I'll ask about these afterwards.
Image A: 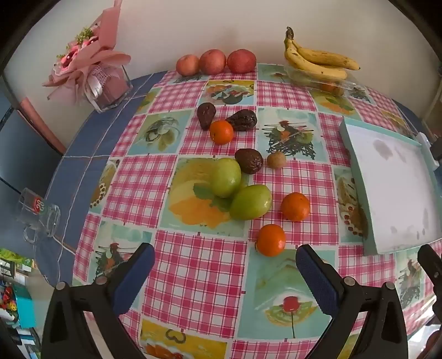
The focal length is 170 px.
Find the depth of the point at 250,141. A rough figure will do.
Approx. 26 centimeters.
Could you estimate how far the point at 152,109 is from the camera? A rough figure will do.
Approx. 34 centimeters.
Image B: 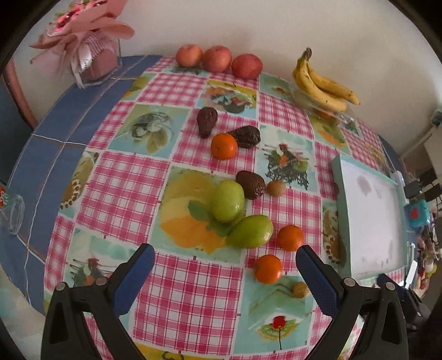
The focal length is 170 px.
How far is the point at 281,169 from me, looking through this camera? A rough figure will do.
Approx. 26 centimeters.
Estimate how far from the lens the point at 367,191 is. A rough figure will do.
Approx. 28 centimeters.
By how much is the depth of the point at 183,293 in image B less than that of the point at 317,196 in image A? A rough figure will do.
4 centimeters.
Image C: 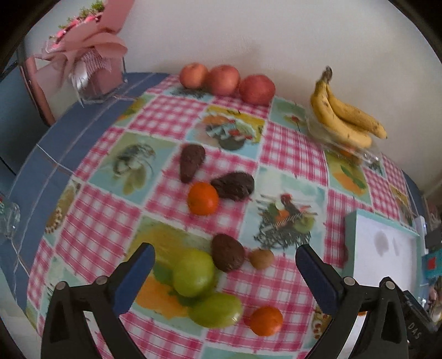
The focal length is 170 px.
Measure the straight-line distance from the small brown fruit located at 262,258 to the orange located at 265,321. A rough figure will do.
Approx. 7 centimeters.
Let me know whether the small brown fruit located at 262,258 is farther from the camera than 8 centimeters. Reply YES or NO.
YES.
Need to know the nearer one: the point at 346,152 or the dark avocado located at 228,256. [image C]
The dark avocado located at 228,256.
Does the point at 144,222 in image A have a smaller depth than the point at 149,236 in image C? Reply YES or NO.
NO.
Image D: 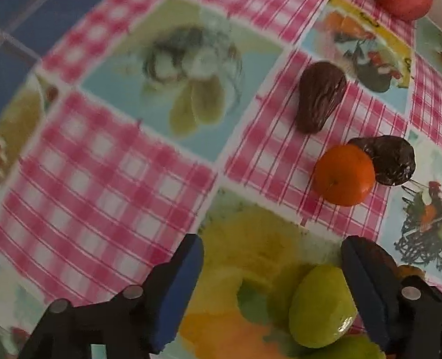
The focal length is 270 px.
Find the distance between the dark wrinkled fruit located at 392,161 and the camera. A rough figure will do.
Approx. 16 centimeters.
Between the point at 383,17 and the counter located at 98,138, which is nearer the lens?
The counter located at 98,138.
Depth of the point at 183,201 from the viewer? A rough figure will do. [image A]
Approx. 23 centimeters.
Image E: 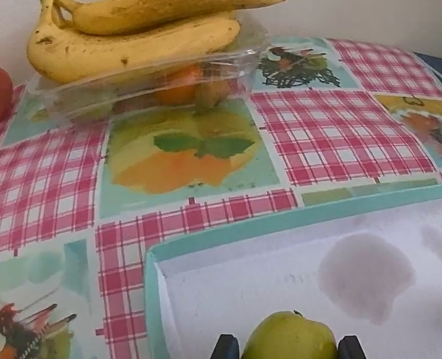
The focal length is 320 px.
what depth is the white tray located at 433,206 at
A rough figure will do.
Approx. 17 centimeters.
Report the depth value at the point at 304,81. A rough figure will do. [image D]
Approx. 17 centimeters.
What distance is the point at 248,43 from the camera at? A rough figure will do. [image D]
Approx. 19 centimeters.
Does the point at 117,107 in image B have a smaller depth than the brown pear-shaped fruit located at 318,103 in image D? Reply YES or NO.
NO.
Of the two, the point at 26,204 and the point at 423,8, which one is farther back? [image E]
The point at 423,8.
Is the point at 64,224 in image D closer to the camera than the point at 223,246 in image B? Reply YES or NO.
YES.
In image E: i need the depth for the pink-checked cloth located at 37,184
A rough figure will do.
Approx. 21 centimeters.
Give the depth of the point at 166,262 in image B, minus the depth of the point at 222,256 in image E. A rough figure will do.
3 centimeters.
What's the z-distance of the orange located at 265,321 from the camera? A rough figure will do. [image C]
Approx. 13 centimeters.
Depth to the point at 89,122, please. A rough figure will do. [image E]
Approx. 25 centimeters.
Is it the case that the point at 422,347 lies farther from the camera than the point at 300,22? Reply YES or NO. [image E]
NO.
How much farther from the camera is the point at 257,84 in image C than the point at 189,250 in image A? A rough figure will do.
9 centimeters.
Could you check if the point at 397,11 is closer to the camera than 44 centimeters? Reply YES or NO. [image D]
YES.
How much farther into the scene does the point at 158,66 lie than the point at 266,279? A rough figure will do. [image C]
Approx. 20 centimeters.
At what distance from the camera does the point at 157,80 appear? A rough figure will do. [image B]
Approx. 30 centimeters.
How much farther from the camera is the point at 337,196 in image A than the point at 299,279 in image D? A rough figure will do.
5 centimeters.
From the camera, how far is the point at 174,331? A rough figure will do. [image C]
Approx. 13 centimeters.
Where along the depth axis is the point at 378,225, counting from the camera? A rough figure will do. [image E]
Approx. 17 centimeters.
